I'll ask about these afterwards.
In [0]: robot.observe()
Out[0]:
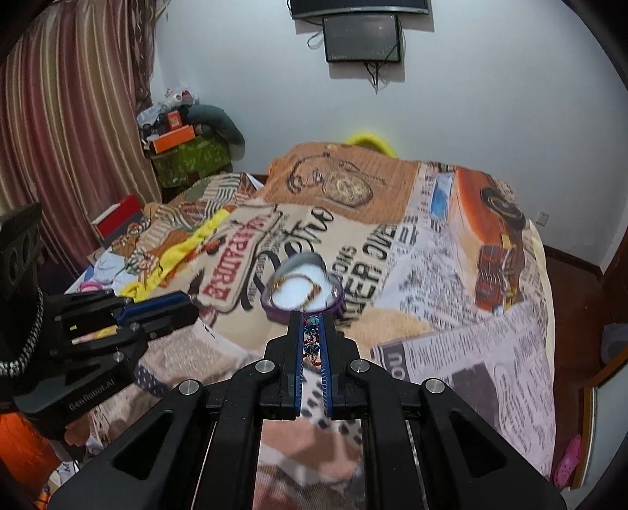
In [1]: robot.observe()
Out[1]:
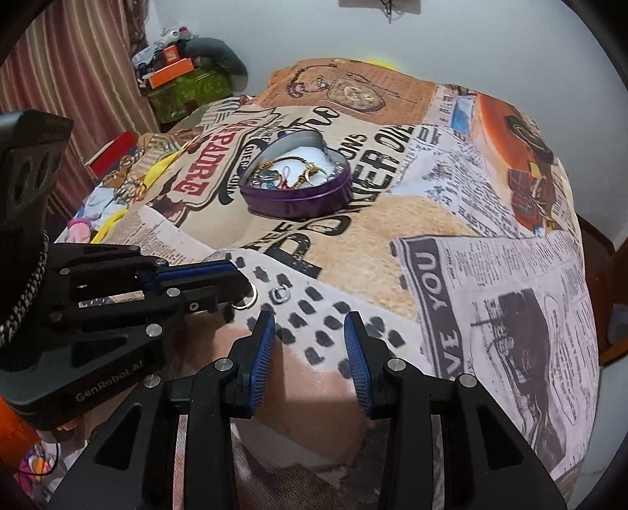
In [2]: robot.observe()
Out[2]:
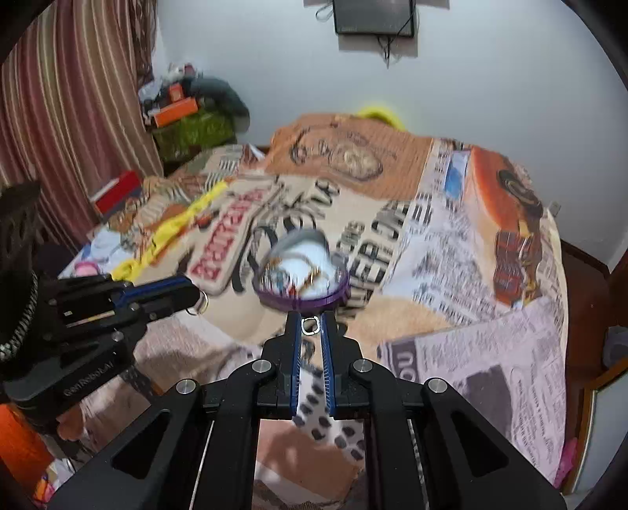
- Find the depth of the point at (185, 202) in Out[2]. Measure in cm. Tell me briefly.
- Its depth is about 81.4 cm.
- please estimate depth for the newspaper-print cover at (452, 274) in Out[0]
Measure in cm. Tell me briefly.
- Roughly 33.5 cm from the viewpoint.
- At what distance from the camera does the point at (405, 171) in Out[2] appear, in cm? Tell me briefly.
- About 52.8 cm from the camera.
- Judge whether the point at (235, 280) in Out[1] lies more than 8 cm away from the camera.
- Yes
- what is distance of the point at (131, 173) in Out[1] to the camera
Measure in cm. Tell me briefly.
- I'd estimate 65.4 cm.
